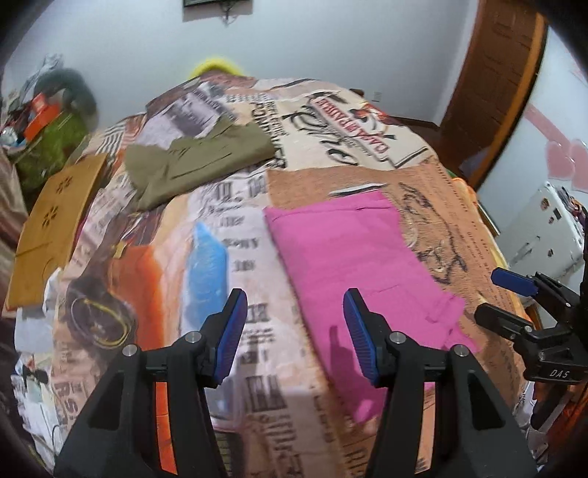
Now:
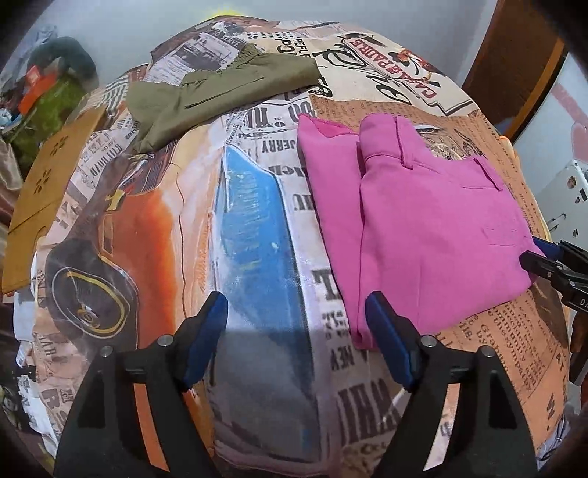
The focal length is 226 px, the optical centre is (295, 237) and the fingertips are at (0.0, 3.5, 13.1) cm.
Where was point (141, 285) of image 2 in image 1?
[139, 313]
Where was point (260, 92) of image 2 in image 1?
[228, 167]
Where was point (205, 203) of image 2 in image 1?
[182, 262]
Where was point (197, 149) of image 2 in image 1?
[179, 215]
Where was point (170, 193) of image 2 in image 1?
[160, 250]
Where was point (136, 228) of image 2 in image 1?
[135, 273]
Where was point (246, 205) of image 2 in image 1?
[205, 265]
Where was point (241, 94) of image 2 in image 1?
[213, 169]
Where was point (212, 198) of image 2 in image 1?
[185, 259]
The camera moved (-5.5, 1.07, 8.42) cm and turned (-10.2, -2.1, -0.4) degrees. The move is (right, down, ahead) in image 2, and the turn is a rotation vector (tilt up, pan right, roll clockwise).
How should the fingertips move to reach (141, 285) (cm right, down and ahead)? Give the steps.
In image 1: (139, 313)
Lens distortion: too large to triangulate
Estimated depth ≈ 15.8 cm
Right of the camera ≈ -13.2 cm
Down from the camera ≈ 4.2 cm
Offset = (right, down, depth) - fingertips = (-13.2, 4.2, 15.8) - (0.0, 3.5, 13.1) = (-13.2, 0.7, 2.7) cm
Between the fingers? no
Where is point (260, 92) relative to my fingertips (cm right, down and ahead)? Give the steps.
In image 1: (228, 167)
Lens distortion: too large to triangulate
Estimated depth ≈ 24.7 cm
Right of the camera ≈ -4.5 cm
Down from the camera ≈ -18.7 cm
Offset = (right, down, depth) - fingertips = (-4.5, -18.7, 24.7) - (0.0, 3.5, 13.1) = (-4.5, -22.2, 11.6) cm
Between the fingers? no
